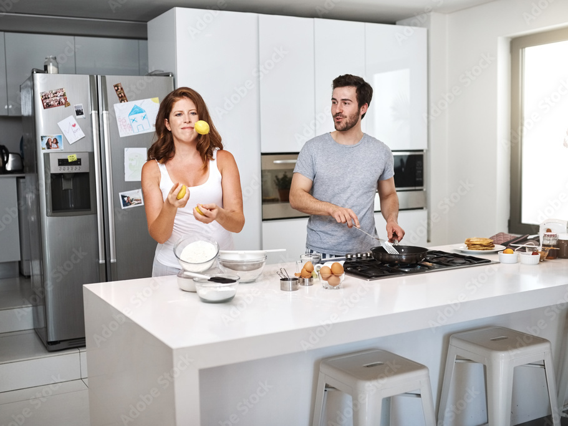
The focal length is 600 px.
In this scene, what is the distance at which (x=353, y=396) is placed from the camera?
1.85 m

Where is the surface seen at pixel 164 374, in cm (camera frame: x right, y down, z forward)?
(-30, 40, 149)

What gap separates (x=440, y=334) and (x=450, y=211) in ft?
8.86

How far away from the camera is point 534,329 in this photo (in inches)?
104

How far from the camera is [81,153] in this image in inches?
149

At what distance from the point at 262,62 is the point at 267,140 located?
55 centimetres

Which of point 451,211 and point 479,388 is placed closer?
point 479,388

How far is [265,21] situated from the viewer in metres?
4.21

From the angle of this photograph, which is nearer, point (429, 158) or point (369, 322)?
point (369, 322)

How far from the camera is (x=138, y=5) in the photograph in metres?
4.19

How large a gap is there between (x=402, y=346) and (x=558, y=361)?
999 millimetres

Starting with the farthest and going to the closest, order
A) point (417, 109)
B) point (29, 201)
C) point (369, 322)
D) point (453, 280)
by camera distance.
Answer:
point (417, 109)
point (29, 201)
point (453, 280)
point (369, 322)

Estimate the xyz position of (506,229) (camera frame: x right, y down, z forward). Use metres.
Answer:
(1.71, 0.13, 4.59)

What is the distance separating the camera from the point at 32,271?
4178mm

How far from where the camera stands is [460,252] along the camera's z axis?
2732mm

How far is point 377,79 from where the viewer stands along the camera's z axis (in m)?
4.65

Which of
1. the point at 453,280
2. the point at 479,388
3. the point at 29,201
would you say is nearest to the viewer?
the point at 453,280

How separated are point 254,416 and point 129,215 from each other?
222cm

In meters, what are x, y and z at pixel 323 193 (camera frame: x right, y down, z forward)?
(0.19, -0.10, 2.85)

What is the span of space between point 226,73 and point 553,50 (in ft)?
7.52

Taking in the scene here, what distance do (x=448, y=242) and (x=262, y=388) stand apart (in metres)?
3.29

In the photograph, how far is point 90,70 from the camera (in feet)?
17.0
